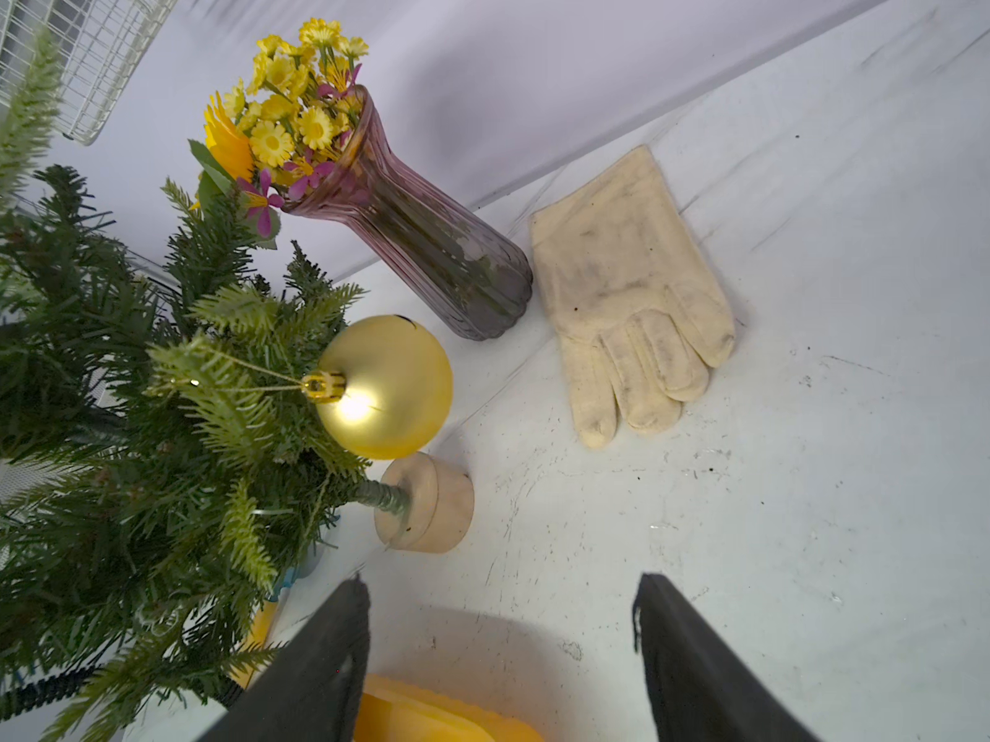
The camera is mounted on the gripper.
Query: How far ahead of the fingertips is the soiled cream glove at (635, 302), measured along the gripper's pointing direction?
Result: 262 millimetres.
